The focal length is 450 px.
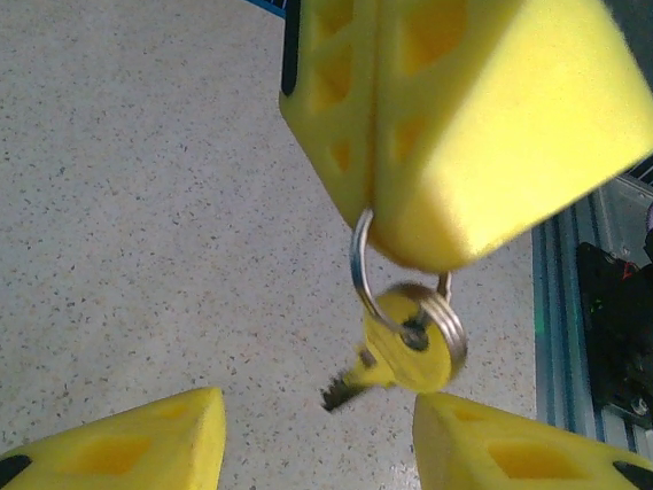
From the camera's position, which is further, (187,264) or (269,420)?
(187,264)

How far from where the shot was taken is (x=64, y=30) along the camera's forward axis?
17.47 inches

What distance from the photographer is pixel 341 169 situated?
0.222 ft

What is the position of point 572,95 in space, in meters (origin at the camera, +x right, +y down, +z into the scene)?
(0.029, -0.018, 0.053)

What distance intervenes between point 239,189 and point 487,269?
0.248 meters

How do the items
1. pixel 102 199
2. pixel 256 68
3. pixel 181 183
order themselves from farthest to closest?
pixel 256 68
pixel 181 183
pixel 102 199

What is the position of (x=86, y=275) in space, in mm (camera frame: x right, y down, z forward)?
(-162, 21, 296)

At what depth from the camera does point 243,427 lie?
272 millimetres

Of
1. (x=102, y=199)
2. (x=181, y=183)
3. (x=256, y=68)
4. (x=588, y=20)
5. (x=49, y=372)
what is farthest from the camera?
(x=256, y=68)

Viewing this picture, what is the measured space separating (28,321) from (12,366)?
2.9cm

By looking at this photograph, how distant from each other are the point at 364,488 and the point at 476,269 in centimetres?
23.7

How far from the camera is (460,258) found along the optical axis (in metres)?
0.062

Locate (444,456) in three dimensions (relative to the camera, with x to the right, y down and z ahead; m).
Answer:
(0.019, 0.034, 0.072)

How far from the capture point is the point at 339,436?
0.289 m

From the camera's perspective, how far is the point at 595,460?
63 mm

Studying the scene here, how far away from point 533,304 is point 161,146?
14.73 inches

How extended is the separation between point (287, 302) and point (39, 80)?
0.301 metres

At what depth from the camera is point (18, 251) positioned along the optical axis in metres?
0.290

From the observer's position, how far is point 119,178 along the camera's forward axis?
35.4 centimetres

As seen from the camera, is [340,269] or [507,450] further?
[340,269]

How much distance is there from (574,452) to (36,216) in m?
0.348

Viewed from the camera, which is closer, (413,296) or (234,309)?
(413,296)

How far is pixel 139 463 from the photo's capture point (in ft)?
0.204
